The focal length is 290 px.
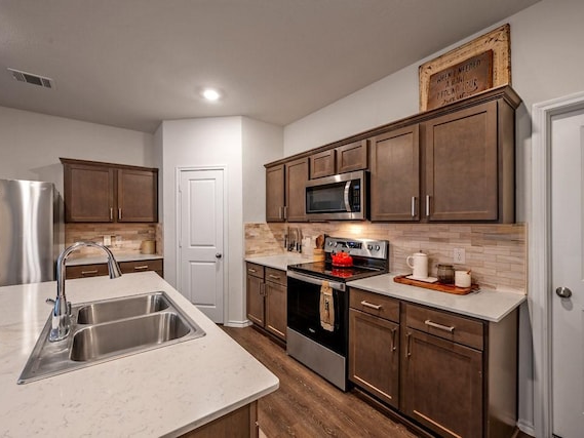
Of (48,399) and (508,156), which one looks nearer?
(48,399)

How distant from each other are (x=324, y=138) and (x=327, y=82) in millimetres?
751

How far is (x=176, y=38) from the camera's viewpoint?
7.24 feet

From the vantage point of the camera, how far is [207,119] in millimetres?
3847

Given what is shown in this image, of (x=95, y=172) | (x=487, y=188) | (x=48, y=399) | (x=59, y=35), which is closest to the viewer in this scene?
(x=48, y=399)

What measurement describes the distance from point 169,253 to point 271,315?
65.2 inches

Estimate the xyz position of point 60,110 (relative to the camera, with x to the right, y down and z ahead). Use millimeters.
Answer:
(-2920, -1367, 3569)

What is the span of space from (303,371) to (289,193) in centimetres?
196

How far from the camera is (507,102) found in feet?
5.99

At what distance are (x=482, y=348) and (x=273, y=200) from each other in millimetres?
2801

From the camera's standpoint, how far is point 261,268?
3481mm

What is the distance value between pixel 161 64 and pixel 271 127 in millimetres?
1788

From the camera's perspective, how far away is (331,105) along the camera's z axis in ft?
11.4

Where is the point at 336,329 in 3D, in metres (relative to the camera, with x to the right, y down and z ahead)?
(0.36, 0.91, 2.35)

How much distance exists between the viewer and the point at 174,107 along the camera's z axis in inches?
137

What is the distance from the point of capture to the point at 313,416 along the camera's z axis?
6.71 feet

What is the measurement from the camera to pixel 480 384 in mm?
1568

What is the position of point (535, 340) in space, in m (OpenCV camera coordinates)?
(1.57, 0.78, 1.87)

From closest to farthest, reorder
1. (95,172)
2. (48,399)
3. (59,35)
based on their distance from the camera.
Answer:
1. (48,399)
2. (59,35)
3. (95,172)

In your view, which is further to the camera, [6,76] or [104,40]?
[6,76]

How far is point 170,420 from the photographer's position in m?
0.73

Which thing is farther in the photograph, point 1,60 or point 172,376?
point 1,60

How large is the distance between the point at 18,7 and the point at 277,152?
112 inches
